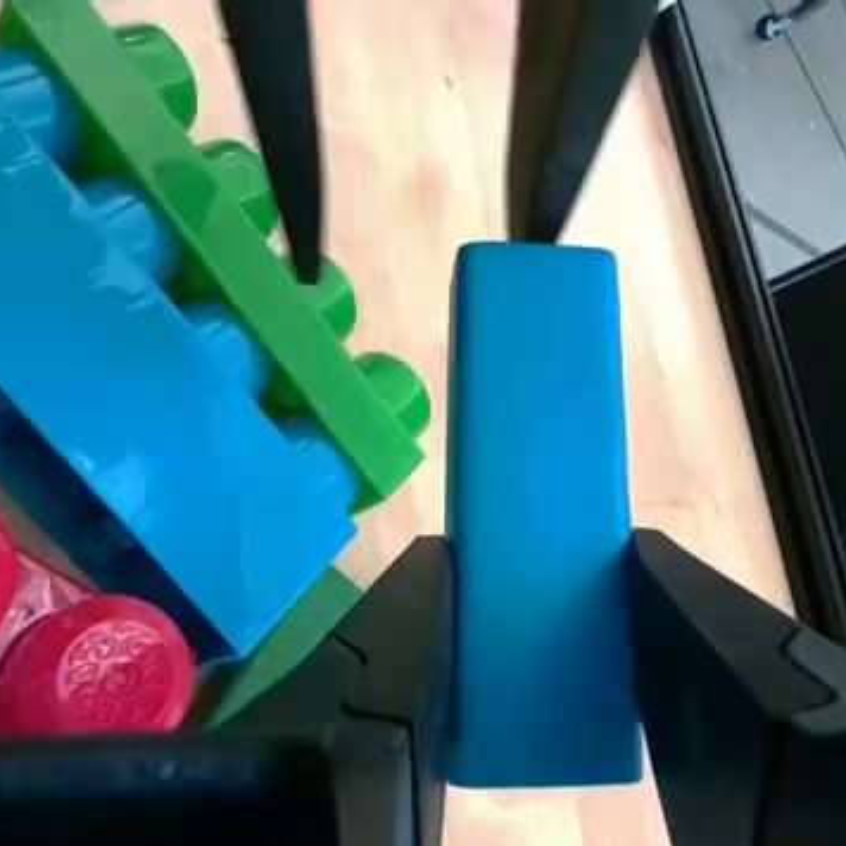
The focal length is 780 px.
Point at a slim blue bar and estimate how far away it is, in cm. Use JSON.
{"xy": [547, 714], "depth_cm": 9.5}
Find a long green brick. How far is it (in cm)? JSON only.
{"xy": [141, 150], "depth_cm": 15.8}
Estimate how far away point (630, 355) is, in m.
0.320
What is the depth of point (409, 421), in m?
0.192
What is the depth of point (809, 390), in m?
1.355
